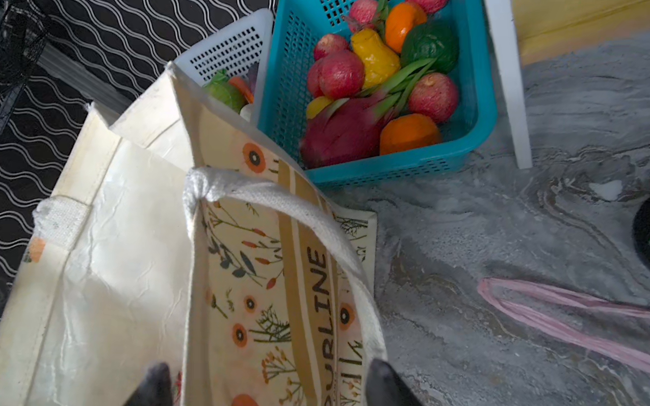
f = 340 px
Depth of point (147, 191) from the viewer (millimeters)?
266 millimeters
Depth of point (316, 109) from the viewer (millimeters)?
478 millimeters
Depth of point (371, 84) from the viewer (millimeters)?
455 millimeters
